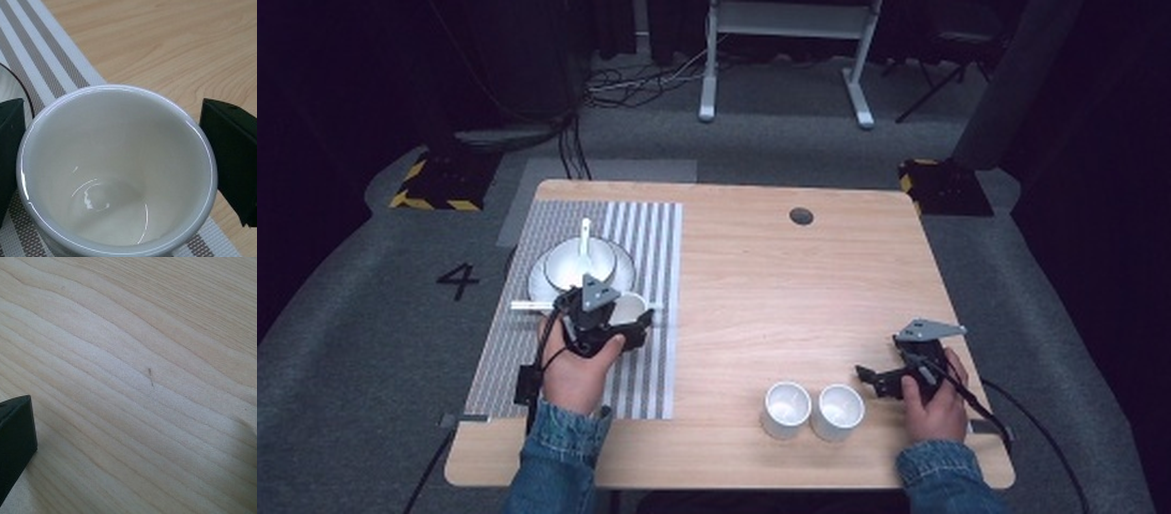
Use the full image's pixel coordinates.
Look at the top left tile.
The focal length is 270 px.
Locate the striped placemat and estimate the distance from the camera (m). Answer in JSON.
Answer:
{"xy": [37, 46], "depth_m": 0.271}

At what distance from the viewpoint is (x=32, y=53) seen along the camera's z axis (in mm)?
264

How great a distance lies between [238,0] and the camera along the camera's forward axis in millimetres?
362

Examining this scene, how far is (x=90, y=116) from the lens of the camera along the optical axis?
0.359 feet

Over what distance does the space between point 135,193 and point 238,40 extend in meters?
0.252

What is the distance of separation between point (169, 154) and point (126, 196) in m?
0.034

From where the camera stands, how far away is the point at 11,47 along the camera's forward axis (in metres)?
0.265

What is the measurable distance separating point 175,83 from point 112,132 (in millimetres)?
157

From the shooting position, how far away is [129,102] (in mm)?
108

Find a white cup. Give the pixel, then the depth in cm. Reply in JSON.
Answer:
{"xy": [114, 183], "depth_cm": 13.1}

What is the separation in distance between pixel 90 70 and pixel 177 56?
93 mm

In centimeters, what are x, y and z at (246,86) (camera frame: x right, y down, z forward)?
(11.0, -4.0, 26.9)

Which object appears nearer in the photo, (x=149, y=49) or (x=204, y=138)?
(x=204, y=138)

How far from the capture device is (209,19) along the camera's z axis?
0.330 meters

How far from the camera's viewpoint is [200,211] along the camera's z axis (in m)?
0.083

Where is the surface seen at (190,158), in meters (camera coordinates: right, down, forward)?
(0.022, 0.011, 0.100)

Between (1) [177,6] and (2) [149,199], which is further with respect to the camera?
(1) [177,6]

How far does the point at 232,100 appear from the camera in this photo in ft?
0.839

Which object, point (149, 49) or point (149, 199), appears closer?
point (149, 199)
